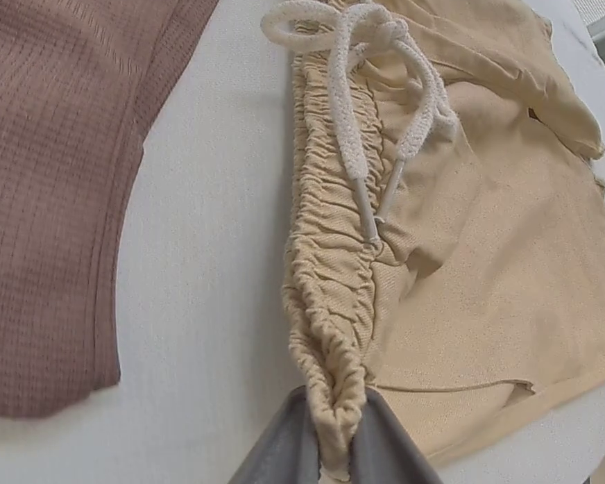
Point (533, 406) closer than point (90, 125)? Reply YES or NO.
NO

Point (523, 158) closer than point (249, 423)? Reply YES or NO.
NO

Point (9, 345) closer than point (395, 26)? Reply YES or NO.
YES

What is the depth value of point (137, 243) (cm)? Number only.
10.8

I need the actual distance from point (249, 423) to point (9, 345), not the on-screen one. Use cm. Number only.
7.5

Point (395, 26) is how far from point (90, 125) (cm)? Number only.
11.7

